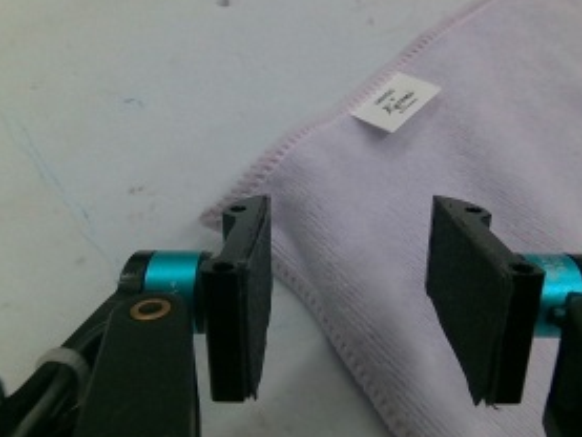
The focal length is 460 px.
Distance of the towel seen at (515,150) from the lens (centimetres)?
Approximately 15.5 centimetres.
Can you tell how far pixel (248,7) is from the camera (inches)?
Roughly 7.1 inches.
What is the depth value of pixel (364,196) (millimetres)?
Roughly 145 millimetres from the viewpoint.
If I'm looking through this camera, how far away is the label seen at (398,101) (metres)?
Approximately 0.162 metres.
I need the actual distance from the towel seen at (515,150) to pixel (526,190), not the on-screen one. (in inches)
Close to 0.6 inches.
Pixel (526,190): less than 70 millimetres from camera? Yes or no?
No.
